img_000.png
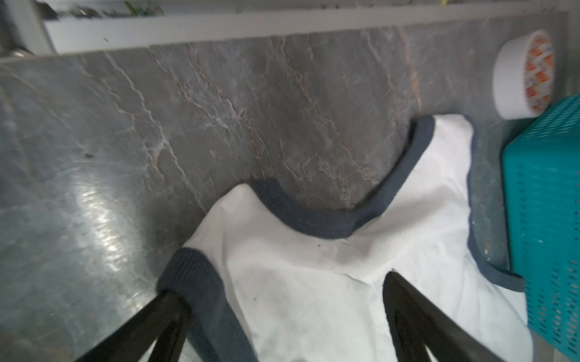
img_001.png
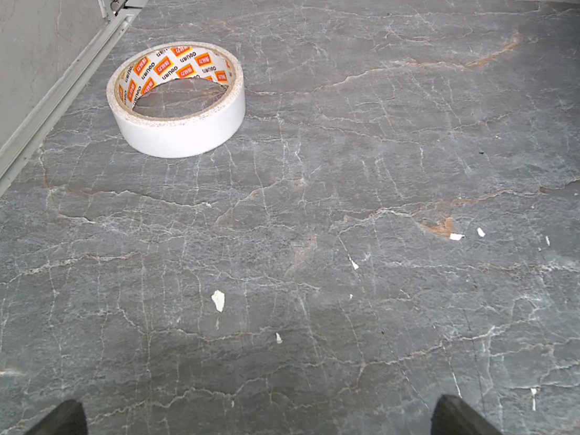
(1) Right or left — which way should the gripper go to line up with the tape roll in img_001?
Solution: left
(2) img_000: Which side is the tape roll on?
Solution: right
